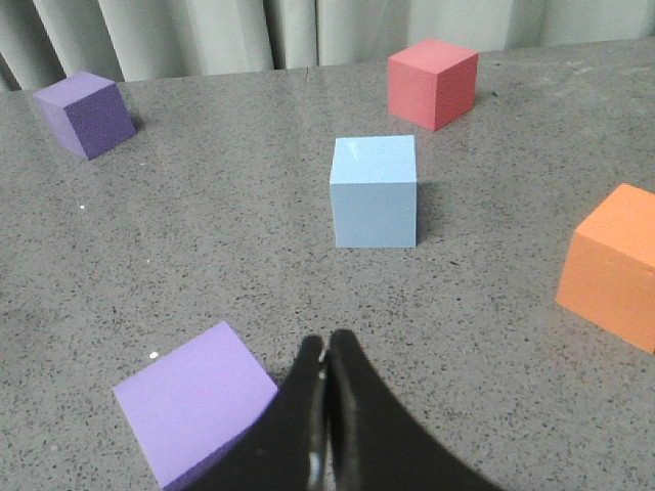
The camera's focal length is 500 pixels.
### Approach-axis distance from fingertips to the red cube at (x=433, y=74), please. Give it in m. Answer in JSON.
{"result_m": 0.383}

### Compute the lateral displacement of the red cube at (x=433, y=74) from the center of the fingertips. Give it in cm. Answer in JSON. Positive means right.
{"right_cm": 9.3}

